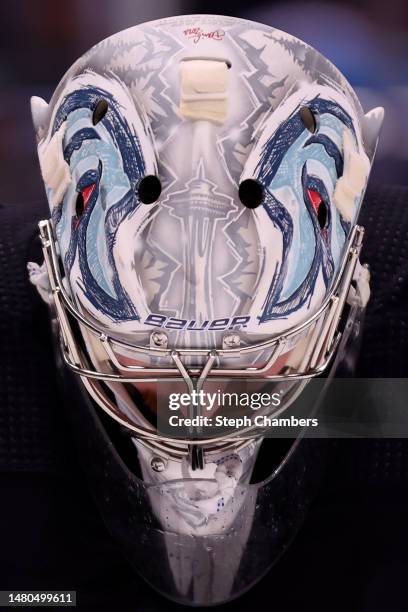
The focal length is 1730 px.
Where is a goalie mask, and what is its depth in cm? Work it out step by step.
Position in the image: (202, 267)
Edges: (198, 603), (206, 15)
Size in the image = sqrt((206 - 198)**2 + (603 - 15)**2) = 588 px
Physical size ~ 38.0 cm
Distance = focal length * physical size / size in the image = 1730 * 38.0 / 588 = 111.8 cm
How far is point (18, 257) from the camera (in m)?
1.31
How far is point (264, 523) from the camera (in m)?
1.16
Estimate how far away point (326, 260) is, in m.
1.13
